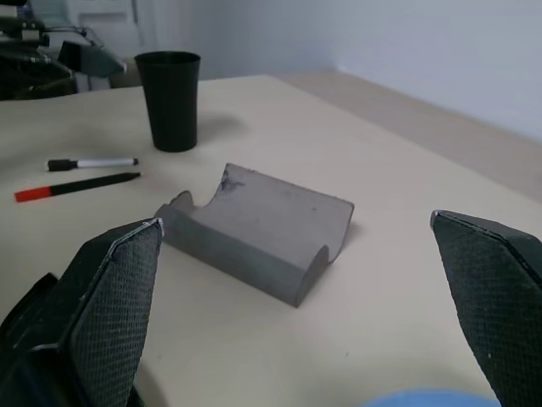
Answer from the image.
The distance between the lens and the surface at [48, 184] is 43.0cm.
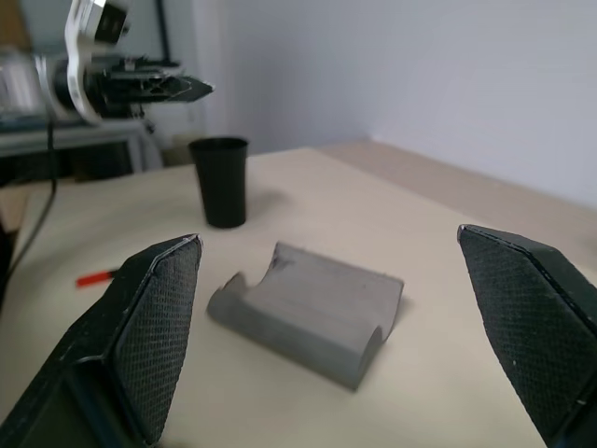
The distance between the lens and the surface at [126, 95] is 37.5cm.
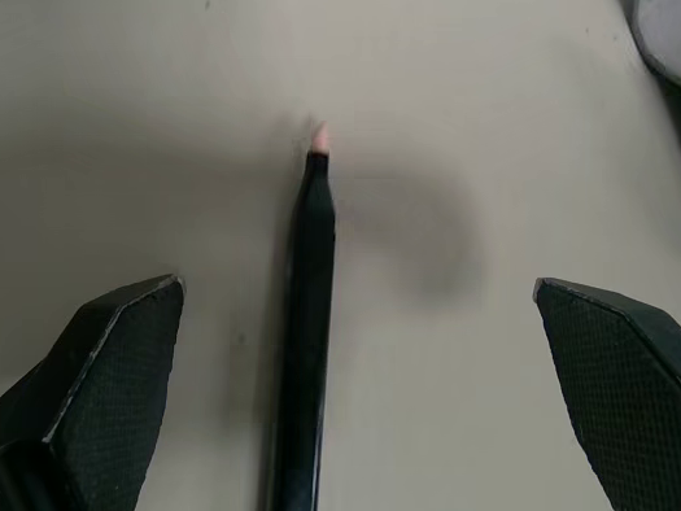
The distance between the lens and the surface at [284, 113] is 11.2cm.
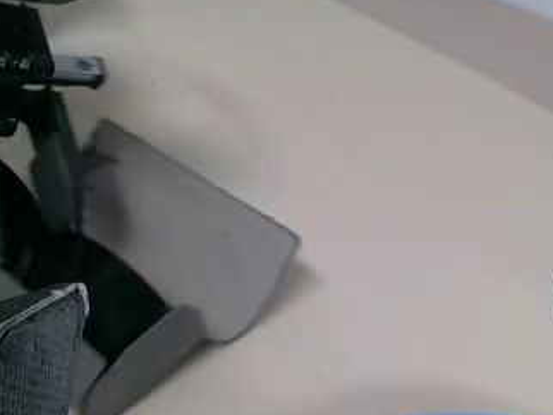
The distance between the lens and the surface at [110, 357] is 24.5cm.
